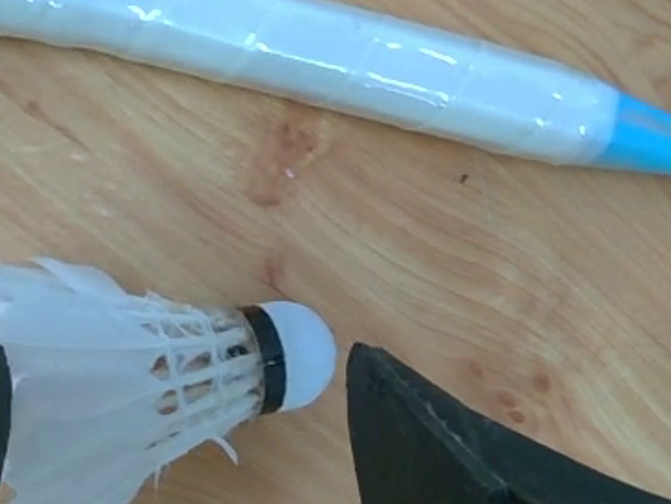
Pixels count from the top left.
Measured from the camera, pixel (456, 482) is 9.2cm away.
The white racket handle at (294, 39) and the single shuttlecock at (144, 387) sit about 9.4cm from each other.
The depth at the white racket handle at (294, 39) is 19.7cm.
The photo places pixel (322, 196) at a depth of 21.8cm.
